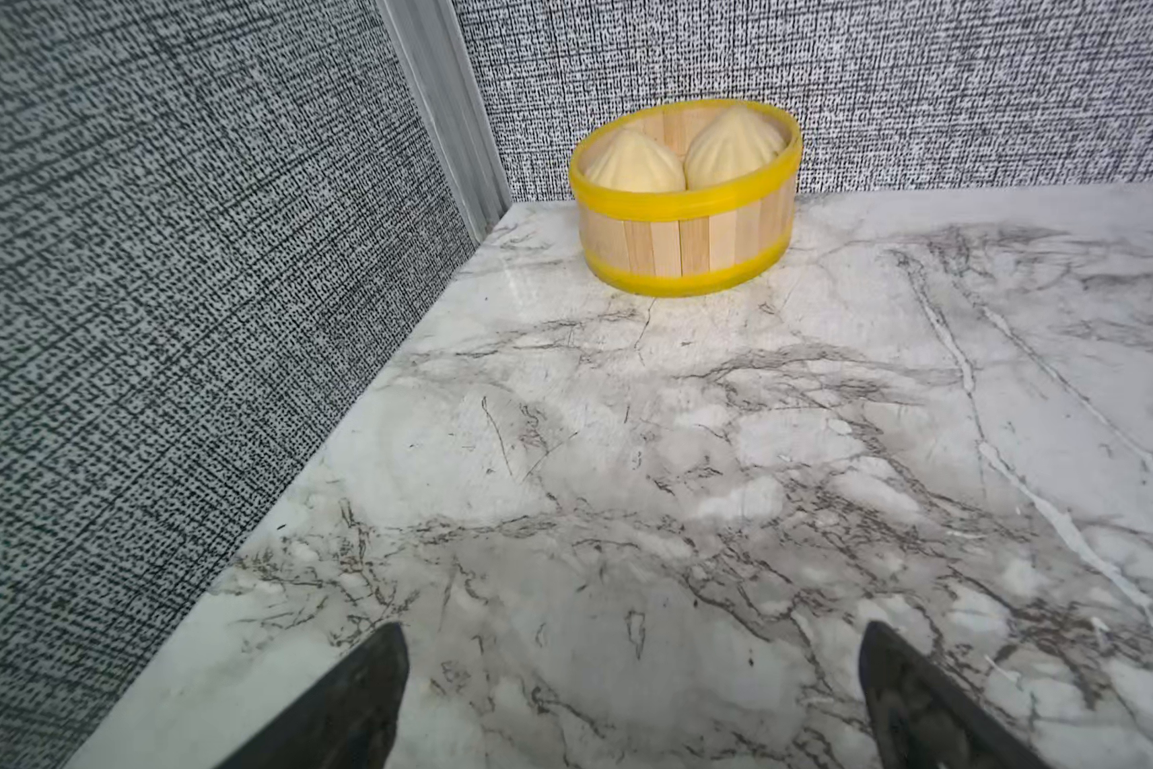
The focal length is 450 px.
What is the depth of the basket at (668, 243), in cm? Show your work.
True size: about 13.6 cm
Opposite edges: (579, 210), (794, 187)
Apparent size = sqrt((794 - 579)^2 + (210 - 187)^2) = 216 px
Depth = focal length * true size / apparent size = 450 * 13.6 / 216 = 28.3 cm
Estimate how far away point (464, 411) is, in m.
0.251
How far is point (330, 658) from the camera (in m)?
0.176
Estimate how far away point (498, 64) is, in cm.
41.2
